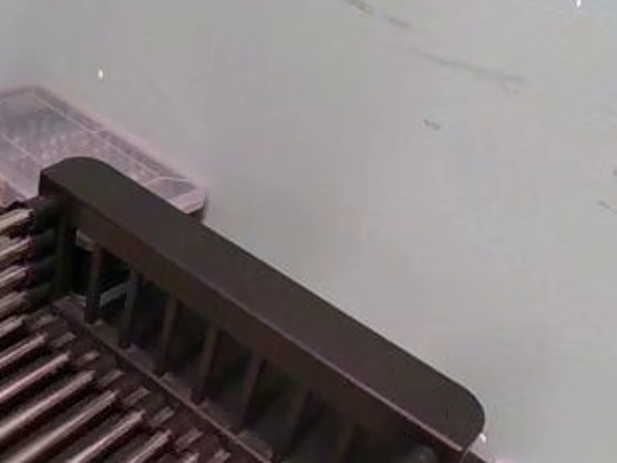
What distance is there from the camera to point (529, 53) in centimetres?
32.4

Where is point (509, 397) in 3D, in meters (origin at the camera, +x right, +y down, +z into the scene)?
(0.092, 0.077, 0.378)

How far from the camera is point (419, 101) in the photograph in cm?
35.8

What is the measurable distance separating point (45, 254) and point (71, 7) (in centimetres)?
18.6

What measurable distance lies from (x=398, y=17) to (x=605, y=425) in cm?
19.6

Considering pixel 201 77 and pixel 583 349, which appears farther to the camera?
pixel 201 77

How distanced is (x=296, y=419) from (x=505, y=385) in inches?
4.49

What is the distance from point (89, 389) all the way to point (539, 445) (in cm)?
21.0

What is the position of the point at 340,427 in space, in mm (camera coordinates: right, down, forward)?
(12, 77, 311)

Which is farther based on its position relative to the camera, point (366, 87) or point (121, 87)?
point (121, 87)

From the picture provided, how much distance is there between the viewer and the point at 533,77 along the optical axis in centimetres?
32.5

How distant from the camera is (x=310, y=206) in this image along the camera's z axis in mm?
412

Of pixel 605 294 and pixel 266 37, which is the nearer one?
pixel 605 294

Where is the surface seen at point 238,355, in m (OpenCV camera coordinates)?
(-0.031, 0.055, 0.346)

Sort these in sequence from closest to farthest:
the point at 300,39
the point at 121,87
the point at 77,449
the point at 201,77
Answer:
1. the point at 77,449
2. the point at 300,39
3. the point at 201,77
4. the point at 121,87

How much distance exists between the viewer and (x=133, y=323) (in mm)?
354

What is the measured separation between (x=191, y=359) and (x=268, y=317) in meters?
0.068

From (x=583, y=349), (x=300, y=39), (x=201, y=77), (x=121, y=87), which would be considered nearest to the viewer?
(x=583, y=349)

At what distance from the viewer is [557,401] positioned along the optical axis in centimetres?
36.4

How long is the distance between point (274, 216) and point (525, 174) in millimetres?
140

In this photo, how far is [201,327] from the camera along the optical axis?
35.0 centimetres

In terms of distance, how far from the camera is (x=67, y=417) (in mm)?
341

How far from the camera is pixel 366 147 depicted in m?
0.381
